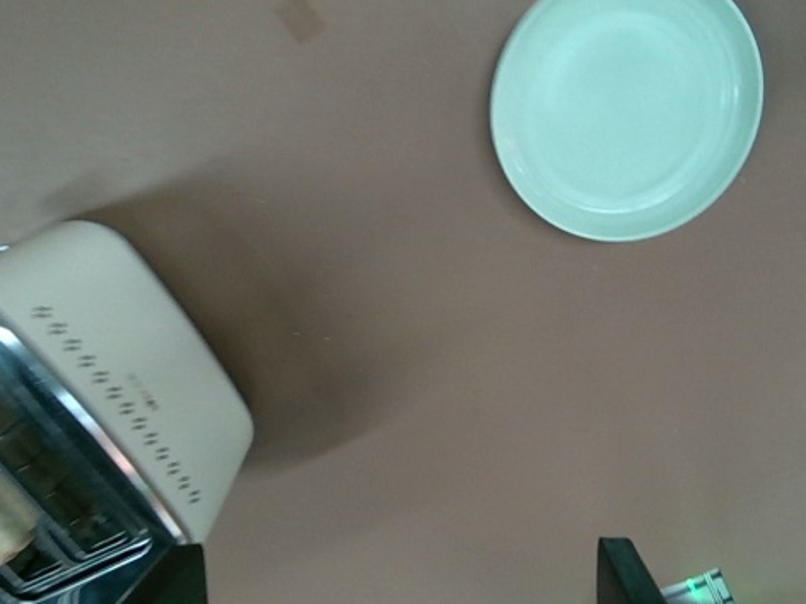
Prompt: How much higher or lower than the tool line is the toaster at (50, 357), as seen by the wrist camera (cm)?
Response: 1.1 centimeters up

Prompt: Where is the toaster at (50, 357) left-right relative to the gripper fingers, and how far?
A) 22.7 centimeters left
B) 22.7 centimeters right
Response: A) 22.7 centimeters left

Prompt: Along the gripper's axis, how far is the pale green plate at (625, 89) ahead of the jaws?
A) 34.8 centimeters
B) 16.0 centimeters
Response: A) 34.8 centimeters

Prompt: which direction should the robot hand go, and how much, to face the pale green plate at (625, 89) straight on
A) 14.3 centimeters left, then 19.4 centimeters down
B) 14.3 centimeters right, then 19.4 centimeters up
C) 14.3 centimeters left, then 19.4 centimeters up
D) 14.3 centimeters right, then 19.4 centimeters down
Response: B) 14.3 centimeters right, then 19.4 centimeters up

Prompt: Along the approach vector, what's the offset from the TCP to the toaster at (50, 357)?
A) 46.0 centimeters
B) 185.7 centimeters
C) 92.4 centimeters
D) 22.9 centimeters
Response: D) 22.9 centimeters

